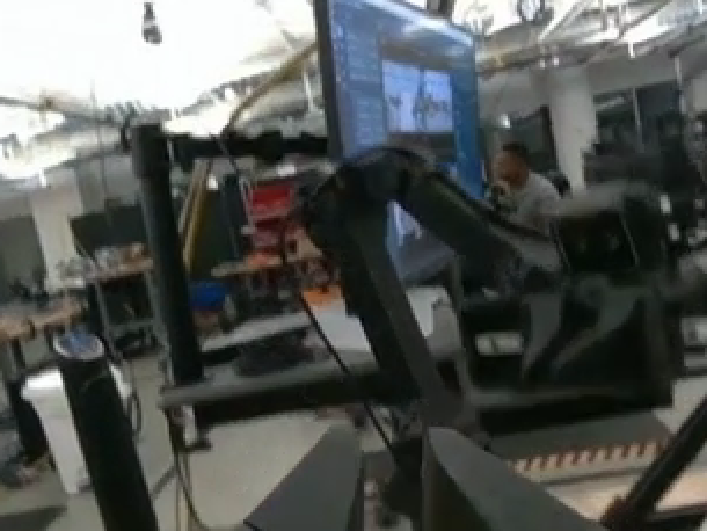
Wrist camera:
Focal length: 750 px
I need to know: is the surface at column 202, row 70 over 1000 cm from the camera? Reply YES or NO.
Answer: NO
